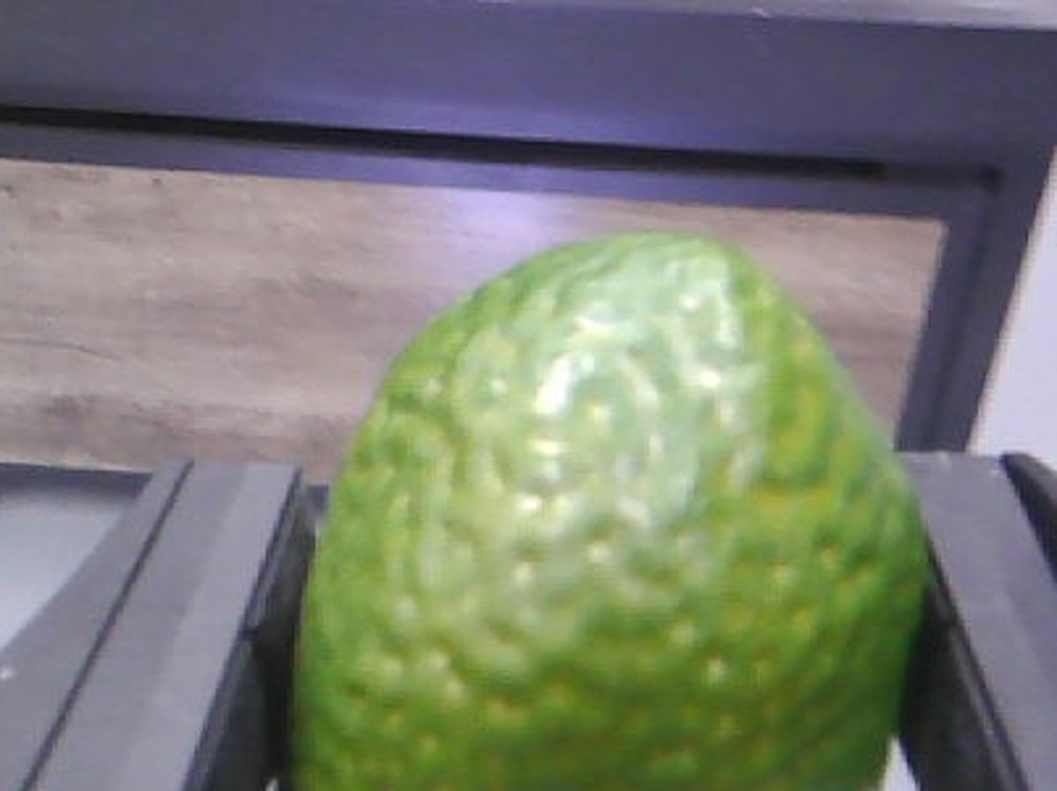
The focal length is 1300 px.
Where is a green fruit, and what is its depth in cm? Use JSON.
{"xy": [613, 587], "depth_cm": 8.9}
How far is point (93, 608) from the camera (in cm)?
8.9
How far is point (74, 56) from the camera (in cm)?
95.3
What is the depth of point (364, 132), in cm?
108.4
